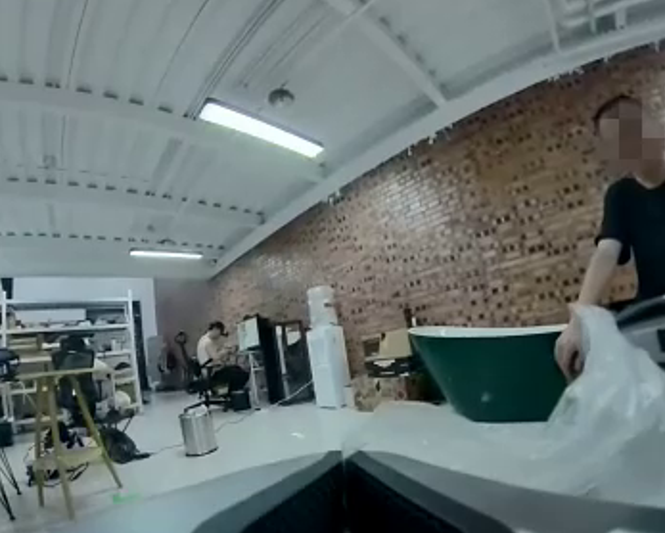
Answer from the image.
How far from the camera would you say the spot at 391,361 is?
7.5 ft
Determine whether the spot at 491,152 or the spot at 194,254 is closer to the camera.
the spot at 491,152
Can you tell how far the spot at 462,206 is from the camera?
7.9 ft
